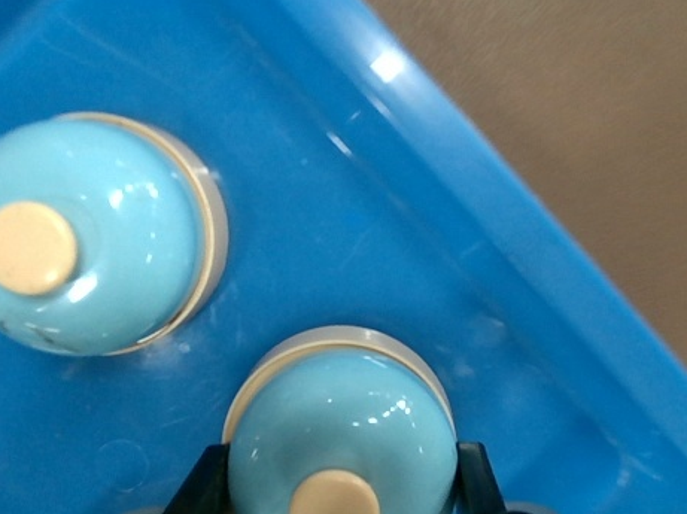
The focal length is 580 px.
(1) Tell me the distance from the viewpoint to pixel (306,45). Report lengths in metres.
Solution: 0.136 metres from the camera.
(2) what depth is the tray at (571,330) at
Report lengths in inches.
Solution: Somewhere near 5.3 inches.
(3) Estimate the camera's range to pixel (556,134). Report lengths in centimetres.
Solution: It's roughly 16.0 centimetres from the lens.
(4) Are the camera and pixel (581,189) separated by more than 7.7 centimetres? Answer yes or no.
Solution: Yes
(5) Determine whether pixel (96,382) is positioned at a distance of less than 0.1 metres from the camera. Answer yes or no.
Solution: No
